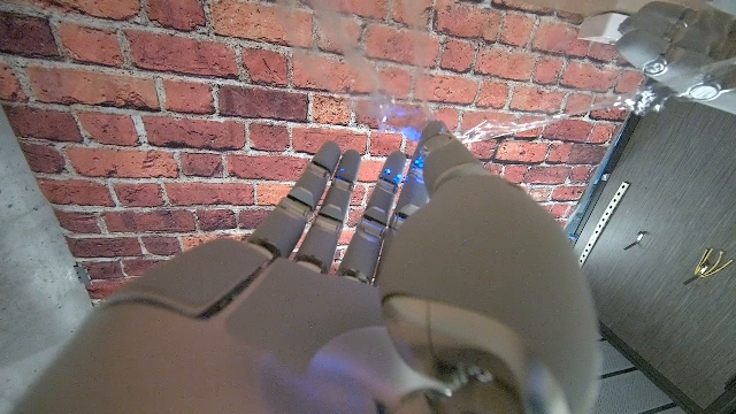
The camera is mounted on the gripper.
- Is the spot at pixel (148, 204) or the spot at pixel (621, 283) the nearer one?
- The nearer one is the spot at pixel (148, 204).
- Between the spot at pixel (330, 138) and the spot at pixel (595, 185), which is further from where the shot was taken?
- I think the spot at pixel (595, 185).
- What's the distance from my viewpoint to the spot at pixel (116, 223)? Report lengths in cm.
- It's roughly 60.8 cm from the lens.
- what depth is the spot at pixel (214, 137) at
Report lengths in cm.
- Estimated at 56.9 cm.
- What's the depth of the spot at pixel (94, 140) in this frame? Report lengths in cm.
- It's 51.9 cm away.
